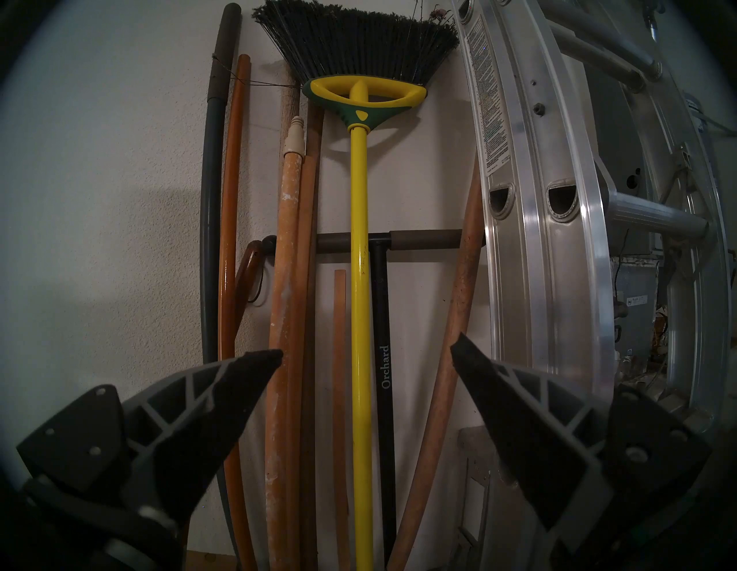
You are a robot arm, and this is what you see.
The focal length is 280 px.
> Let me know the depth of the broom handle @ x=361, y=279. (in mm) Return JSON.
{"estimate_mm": 363}
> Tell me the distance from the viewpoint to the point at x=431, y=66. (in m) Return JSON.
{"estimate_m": 0.458}
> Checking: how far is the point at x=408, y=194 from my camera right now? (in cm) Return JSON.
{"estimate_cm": 52.5}
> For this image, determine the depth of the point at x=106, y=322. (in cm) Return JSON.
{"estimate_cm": 44.5}
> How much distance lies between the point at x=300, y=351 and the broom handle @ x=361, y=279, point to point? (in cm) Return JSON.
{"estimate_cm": 13.0}
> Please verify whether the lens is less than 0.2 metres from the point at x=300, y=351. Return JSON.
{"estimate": false}
